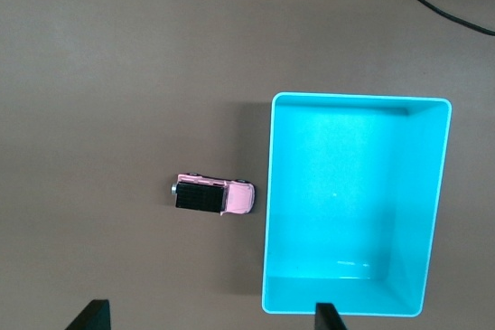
Q1. For alignment with the pink jeep toy, is a rightward move of the end effector required? Return JSON.
A1. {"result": false}

